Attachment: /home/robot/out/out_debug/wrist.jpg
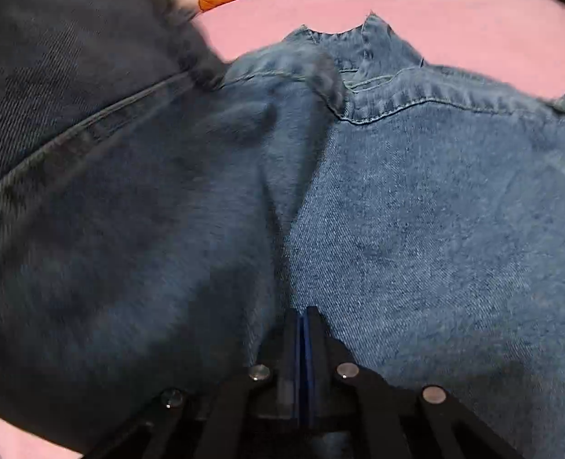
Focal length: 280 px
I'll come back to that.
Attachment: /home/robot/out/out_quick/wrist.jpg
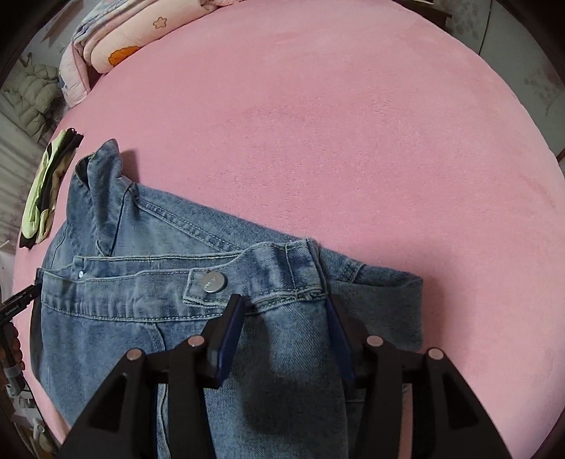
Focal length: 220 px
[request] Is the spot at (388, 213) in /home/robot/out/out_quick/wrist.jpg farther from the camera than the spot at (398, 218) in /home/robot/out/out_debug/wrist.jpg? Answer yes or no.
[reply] No.
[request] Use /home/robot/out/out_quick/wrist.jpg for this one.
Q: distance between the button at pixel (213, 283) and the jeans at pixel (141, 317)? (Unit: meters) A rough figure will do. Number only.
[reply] 0.07
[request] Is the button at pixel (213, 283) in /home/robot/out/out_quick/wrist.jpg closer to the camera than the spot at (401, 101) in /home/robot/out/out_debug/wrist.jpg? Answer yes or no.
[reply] Yes.
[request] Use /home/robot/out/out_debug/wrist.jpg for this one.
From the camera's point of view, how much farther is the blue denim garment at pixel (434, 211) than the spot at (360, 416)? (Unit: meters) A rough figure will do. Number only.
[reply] 0.08
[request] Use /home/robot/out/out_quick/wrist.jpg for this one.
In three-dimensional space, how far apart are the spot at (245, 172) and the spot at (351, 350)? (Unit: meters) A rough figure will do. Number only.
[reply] 0.13
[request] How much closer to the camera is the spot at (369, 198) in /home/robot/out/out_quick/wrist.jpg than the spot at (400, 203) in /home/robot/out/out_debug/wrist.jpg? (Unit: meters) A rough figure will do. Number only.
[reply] 0.02
